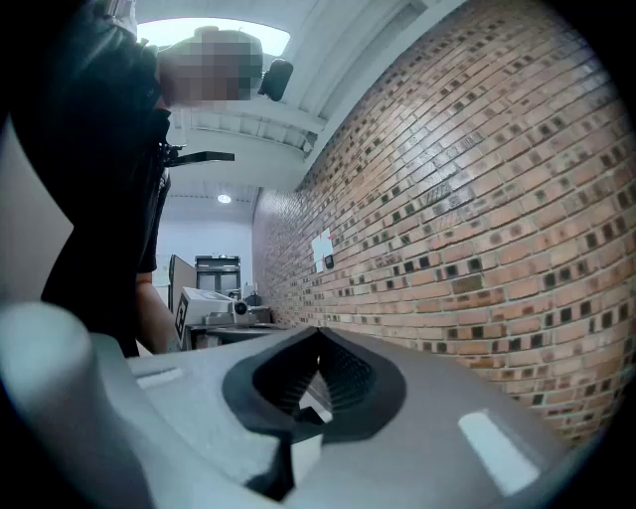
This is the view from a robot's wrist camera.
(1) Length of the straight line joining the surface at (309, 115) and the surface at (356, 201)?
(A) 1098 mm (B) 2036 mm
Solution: A
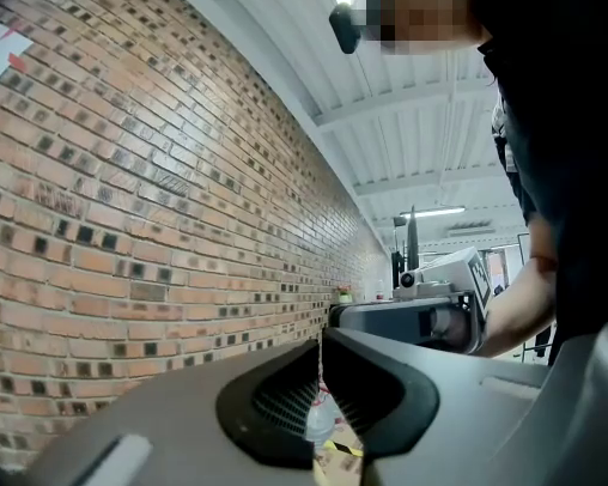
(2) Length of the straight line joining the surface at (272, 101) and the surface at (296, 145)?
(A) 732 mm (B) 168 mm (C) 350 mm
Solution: C
